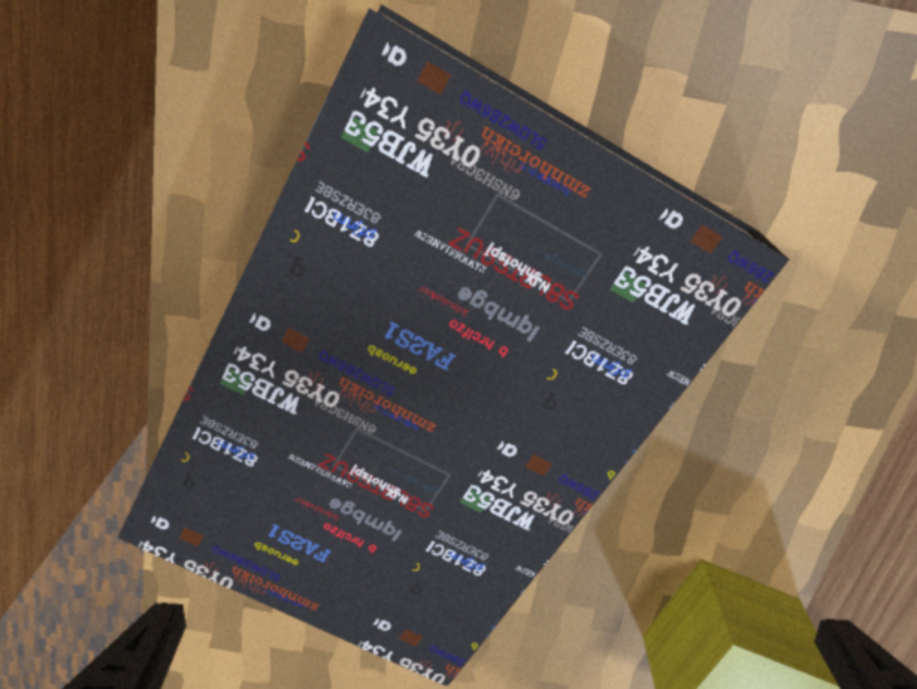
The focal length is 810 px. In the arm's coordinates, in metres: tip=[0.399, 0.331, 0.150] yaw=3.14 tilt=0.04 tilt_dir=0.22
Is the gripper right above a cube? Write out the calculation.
Cube: pixel (737, 650)
Spot straight below the gripper: (492, 329)
Error right in the picture ~ 0.081 m
Error up in the picture ~ -0.101 m
Picture right, in the arm's axes = (cos(yaw), sin(yaw)) = (cos(3.14), sin(3.14)) = (-1.000, 0.002)
Picture up, in the arm's axes = (-sin(yaw), cos(yaw)) = (-0.002, -1.000)
Move = error right * picture right + error up * picture up = 0.081 * (-1.000, 0.002) + (-0.101) * (-0.002, -1.000) = (-0.081, 0.101) m
Goal = tip + move = (0.399, 0.331) + (-0.081, 0.101) = (0.318, 0.432) m
Distance to move = sqrt((-0.081)**2 + 0.101**2) = 0.129 m
Lined up (within 0.02 m)? 0.129 >= 0.02, so no
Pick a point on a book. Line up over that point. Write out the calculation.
Book: pixel (438, 354)
Spot straight below the gripper: (492, 329)
Error right in the picture ~ -0.015 m
Error up in the picture ~ -0.009 m
Picture right, in the arm's axes = (cos(yaw), sin(yaw)) = (cos(3.14), sin(3.14)) = (-1.000, 0.002)
Picture up, in the arm's axes = (-sin(yaw), cos(yaw)) = (-0.002, -1.000)
Move = error right * picture right + error up * picture up = -0.015 * (-1.000, 0.002) + (-0.009) * (-0.002, -1.000) = (0.015, 0.009) m
Goal = tip + move = (0.399, 0.331) + (0.015, 0.009) = (0.414, 0.340) m
Distance to move = sqrt(0.015**2 + 0.009**2) = 0.017 m
Already lined up (within 0.02 m)? 0.017 < 0.02, so yes
